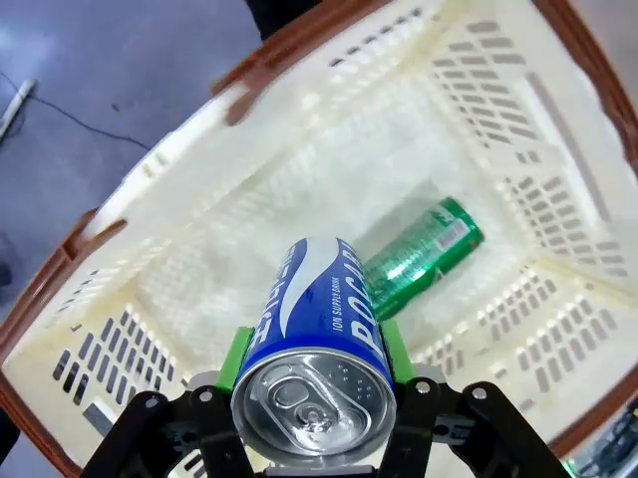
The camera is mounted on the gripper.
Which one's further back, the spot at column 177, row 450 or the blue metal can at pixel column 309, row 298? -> the blue metal can at pixel column 309, row 298
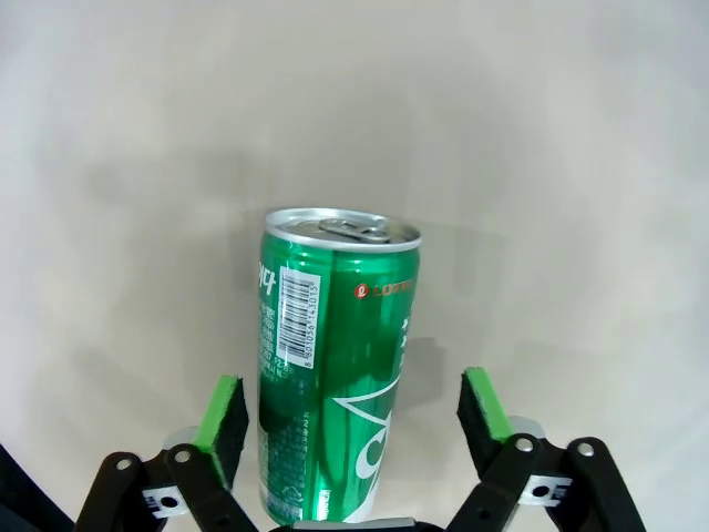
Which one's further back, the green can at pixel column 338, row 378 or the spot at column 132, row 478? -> the green can at pixel column 338, row 378
